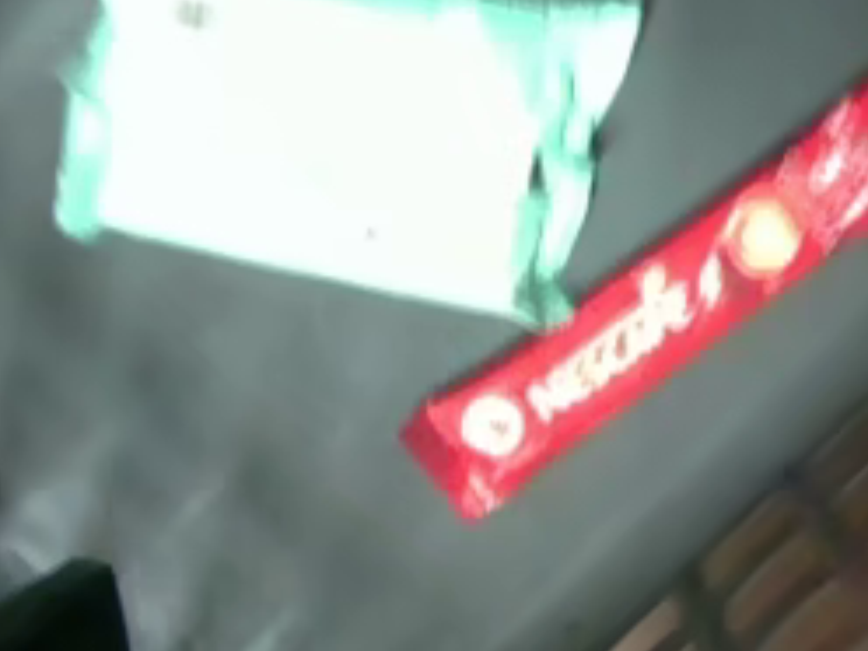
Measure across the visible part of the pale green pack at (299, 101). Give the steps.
Real span ≈ 12.7 cm
Endpoints: (84, 54), (593, 166)
Apparent span = √((593 − 84)² + (166 − 54)²) = 521 px
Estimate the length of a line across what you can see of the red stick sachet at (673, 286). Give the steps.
Real span ≈ 2.7 cm
Endpoints: (650, 255), (713, 340)
Apparent span = √((713 − 650)² + (340 − 255)²) = 106 px
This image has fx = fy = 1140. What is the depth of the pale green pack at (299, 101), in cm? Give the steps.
Distance = focal length × real span ÷ apparent span = 1140 × 12.7 ÷ 521 = 27.8 cm
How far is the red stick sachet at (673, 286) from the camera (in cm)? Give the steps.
Distance = focal length × real span ÷ apparent span = 1140 × 2.7 ÷ 106 = 29.0 cm
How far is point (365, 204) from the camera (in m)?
0.275
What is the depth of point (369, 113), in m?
0.272
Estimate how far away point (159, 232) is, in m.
0.276
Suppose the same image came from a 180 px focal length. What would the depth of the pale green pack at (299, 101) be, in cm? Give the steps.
Distance = focal length × real span ÷ apparent span = 180 × 12.7 ÷ 521 = 4.4 cm
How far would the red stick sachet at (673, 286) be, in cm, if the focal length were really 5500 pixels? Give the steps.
Distance = focal length × real span ÷ apparent span = 5500 × 2.7 ÷ 106 = 140.1 cm
